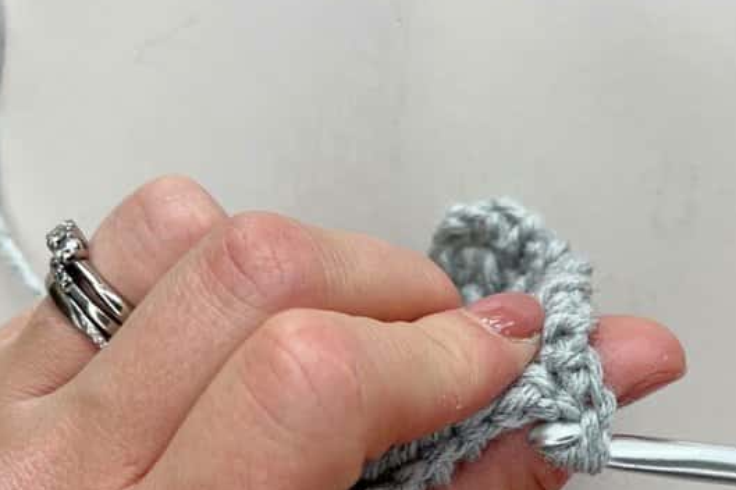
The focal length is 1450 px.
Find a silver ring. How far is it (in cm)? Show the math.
Location: (82, 286)
Edges: (53, 227), (109, 343)
Size in the image = √((109 − 53)² + (343 − 227)²) = 129 px
Physical size ≈ 2.2 cm
Distance = focal length × physical size / size in the image = 1450 × 2.2 / 129 = 24.7 cm
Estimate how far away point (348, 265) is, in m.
0.25
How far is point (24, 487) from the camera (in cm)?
23.5
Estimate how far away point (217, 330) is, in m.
0.23
